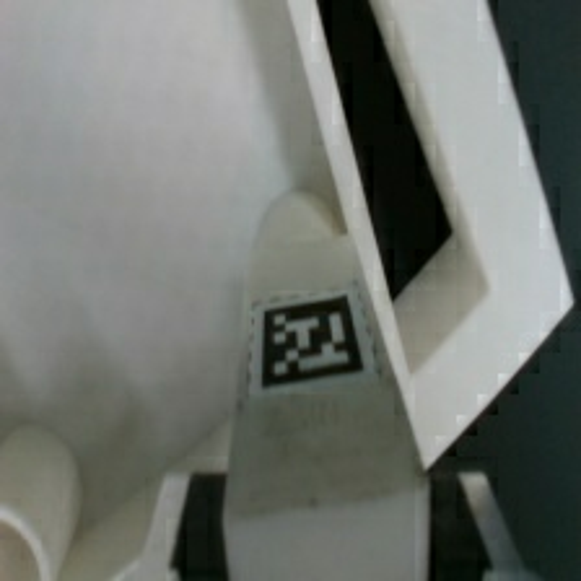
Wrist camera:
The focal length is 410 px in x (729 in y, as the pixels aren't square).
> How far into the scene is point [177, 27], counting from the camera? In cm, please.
13.3
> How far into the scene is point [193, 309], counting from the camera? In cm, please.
15.5
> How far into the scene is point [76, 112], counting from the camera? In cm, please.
13.7
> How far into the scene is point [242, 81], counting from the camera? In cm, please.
13.7
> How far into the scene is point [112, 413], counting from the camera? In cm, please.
16.3
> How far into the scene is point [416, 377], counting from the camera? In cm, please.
13.2
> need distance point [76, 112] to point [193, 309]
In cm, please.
5.4
